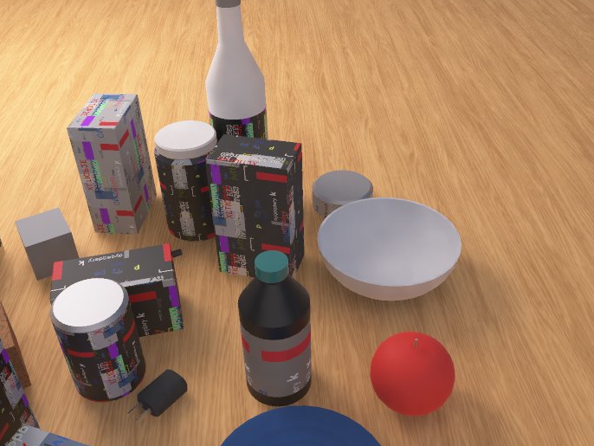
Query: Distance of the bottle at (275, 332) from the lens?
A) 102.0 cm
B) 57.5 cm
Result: B
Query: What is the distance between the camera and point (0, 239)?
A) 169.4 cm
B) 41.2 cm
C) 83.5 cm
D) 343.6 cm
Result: C
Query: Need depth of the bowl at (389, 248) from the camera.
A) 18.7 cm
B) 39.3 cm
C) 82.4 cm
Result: C
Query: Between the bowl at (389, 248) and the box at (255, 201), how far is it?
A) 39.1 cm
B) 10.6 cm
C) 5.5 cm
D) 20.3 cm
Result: D
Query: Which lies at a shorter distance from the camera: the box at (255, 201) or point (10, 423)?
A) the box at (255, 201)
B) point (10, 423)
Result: B
